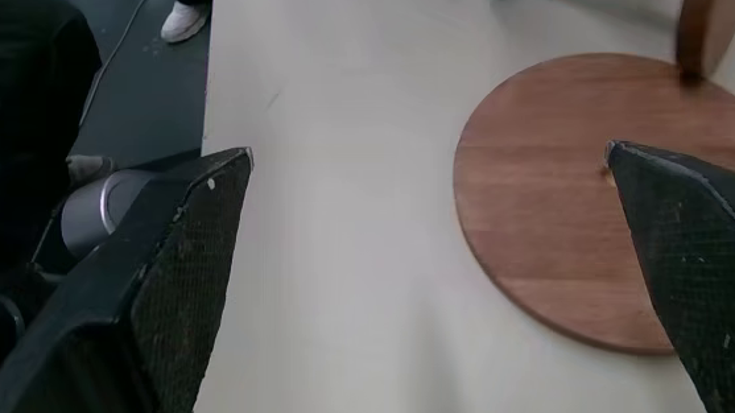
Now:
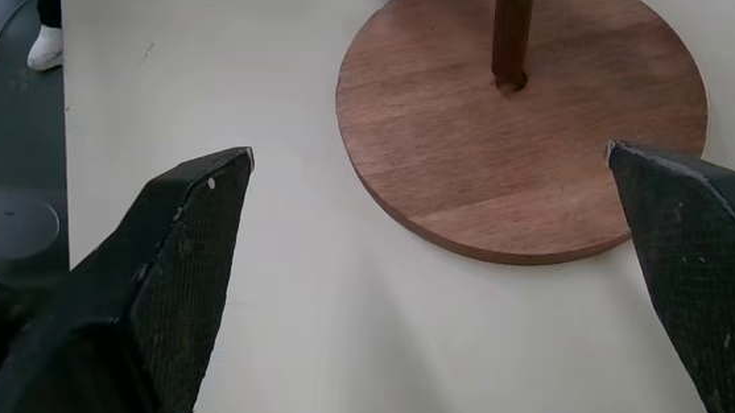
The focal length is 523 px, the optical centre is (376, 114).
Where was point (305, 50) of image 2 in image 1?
[429, 102]
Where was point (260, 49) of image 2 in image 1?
[390, 93]
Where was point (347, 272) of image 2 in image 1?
[435, 311]
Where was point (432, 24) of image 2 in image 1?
[549, 104]
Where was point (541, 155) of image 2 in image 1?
[630, 250]
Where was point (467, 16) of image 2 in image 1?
[584, 103]
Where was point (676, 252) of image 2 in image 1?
on the gripper
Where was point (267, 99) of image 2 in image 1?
[389, 140]
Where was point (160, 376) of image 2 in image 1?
on the gripper
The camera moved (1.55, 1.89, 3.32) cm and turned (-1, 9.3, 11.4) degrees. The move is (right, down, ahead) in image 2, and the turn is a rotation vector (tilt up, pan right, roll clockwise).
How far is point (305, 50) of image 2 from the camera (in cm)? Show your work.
Same point in image 1: (429, 102)
Lens distortion: small
Corrected for the turn = (429, 102) rotated by (1, -9.3, -11.4) degrees = (340, 91)
Disparity in y = 91 - 50 = 41 px
Pixels from centre = 91 - 114 = -23 px
Depth = (focal length × move down - pixels from centre × move ahead) / disparity = (523 × 1.89 - (-23) × 3.32) / 41 = (988.47 - (-76.36)) / 41 = 1064.83 / 41 = 26.0 cm
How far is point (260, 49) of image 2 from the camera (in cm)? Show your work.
Same point in image 1: (390, 93)
Lens distortion: small
Corrected for the turn = (390, 93) rotated by (1, -9.3, -11.4) degrees = (300, 90)
Disparity in y = 90 - 49 = 41 px
Pixels from centre = 90 - 114 = -24 px
Depth = (focal length × move down - pixels from centre × move ahead) / disparity = (523 × 1.89 - (-24) × 3.32) / 41 = (988.47 - (-79.68)) / 41 = 1068.15 / 41 = 26.1 cm
